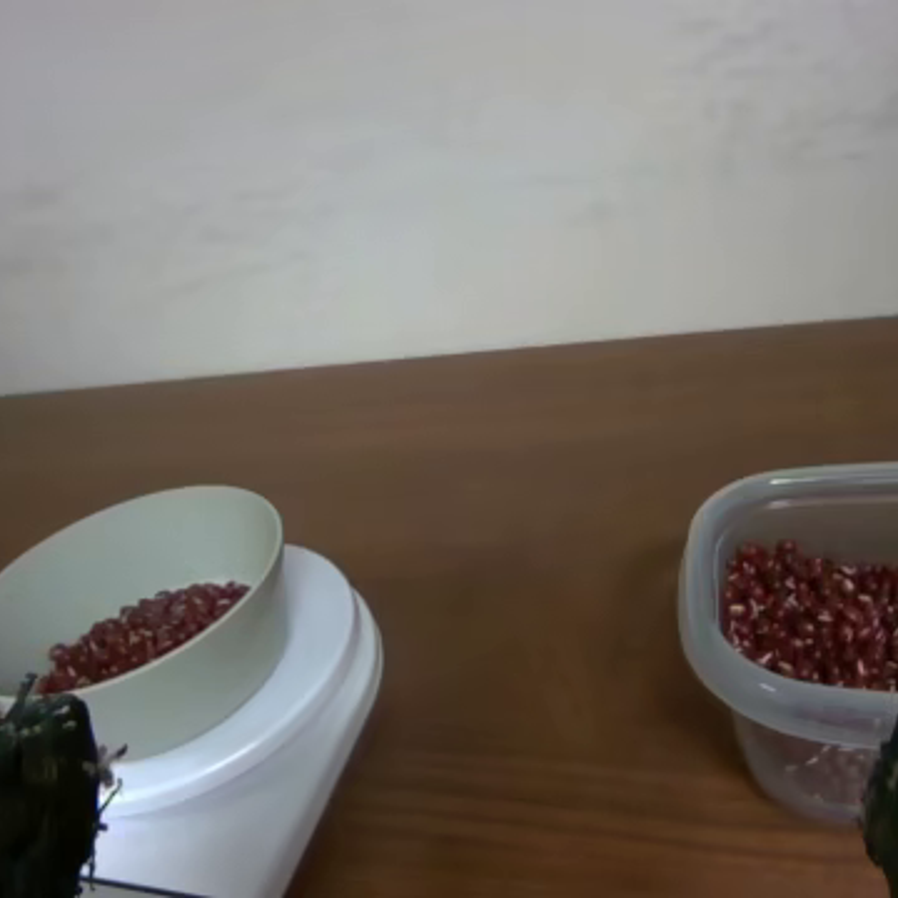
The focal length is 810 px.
Input: what's the side-to-side gap from the fingers to the bowl at column 195, row 535
Output: Probably 13.2 centimeters to the left.
Input: My fingers vs the scale at column 213, row 814: how far apart, left to right?
Output: Roughly 9.8 centimeters to the left for the scale at column 213, row 814.
Input: How far forward along the gripper's pointing direction does the bowl at column 195, row 535 sit relative to the gripper's fingertips?
Output: Close to 23.1 centimeters.
Input: Tell me whether the hand should shift up or down, as the wrist camera sees it, to point at the scale at column 213, row 814.
Output: It has to go down to point at the scale at column 213, row 814.
